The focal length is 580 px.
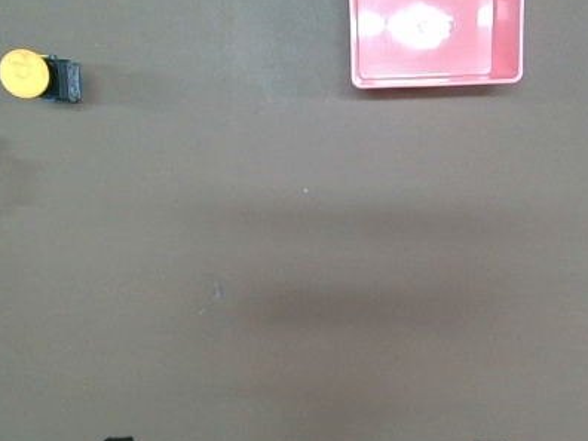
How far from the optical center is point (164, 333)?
2.029 ft

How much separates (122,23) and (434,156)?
12.60 inches

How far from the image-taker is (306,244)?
58.8 centimetres

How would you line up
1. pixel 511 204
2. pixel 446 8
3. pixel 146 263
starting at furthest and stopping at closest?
pixel 146 263
pixel 511 204
pixel 446 8

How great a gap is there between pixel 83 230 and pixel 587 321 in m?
0.533

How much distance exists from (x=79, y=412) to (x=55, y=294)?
137 millimetres

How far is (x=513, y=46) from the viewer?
0.485 m

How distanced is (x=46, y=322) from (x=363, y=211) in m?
0.353

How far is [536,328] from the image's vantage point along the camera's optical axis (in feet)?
1.929

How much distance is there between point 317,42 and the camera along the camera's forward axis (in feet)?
1.796

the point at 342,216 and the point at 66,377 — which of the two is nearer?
the point at 342,216

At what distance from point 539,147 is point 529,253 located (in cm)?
10.8

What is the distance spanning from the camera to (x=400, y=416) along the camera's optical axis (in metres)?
0.620

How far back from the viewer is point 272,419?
63.1 centimetres

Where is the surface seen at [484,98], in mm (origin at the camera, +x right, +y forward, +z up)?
(185, 545, 118)

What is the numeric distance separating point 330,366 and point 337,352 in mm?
18

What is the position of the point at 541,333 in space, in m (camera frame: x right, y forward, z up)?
(0.265, 0.588, -0.121)

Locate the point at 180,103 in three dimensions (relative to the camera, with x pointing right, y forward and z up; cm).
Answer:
(-10.7, 56.9, 11.2)

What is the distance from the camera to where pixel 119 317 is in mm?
618

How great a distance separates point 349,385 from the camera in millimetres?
616

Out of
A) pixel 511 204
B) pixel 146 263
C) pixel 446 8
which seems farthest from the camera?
pixel 146 263

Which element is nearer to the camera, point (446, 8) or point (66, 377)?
point (446, 8)
